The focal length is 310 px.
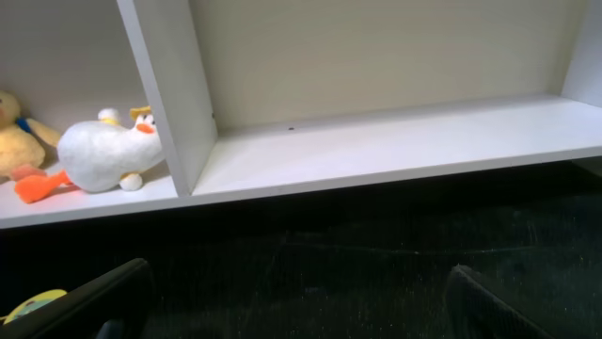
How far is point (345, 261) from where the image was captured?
1.091 feet

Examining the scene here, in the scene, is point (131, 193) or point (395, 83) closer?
point (131, 193)

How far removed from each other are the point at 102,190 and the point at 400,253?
0.331 meters

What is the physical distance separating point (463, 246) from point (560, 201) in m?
0.157

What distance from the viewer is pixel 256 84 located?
1.494ft

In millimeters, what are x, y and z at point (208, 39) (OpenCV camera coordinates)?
(-125, -183, 421)

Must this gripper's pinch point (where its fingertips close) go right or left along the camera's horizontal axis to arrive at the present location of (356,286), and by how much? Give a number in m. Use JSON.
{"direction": "right", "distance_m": 0.056}

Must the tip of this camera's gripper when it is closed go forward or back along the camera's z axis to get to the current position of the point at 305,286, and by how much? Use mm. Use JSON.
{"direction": "forward", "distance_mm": 209}

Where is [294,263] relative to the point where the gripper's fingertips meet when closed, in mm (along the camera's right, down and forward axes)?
(-5, 69, 239)

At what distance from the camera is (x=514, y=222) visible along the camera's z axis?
1.152ft

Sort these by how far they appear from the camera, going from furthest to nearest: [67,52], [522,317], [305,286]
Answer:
[67,52] > [305,286] > [522,317]

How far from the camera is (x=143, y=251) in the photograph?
1.270 ft

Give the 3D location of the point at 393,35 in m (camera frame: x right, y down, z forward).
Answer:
(0.135, -0.196, 0.438)

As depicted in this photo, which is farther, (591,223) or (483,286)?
(591,223)

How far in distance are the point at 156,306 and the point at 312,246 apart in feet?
0.572

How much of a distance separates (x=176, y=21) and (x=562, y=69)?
563 mm

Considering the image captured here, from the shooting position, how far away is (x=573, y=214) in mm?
352

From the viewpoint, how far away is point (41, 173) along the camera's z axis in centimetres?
36.6

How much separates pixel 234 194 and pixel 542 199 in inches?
14.79

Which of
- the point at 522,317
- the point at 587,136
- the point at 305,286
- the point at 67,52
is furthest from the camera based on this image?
the point at 67,52

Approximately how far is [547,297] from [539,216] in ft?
0.408

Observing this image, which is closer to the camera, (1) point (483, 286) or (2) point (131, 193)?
(1) point (483, 286)

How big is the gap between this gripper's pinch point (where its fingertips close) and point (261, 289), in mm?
234

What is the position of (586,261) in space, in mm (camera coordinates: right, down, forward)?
(274, 85, 292)

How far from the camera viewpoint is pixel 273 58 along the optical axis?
17.35 inches

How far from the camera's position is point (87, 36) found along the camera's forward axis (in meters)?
0.396

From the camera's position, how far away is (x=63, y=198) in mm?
331
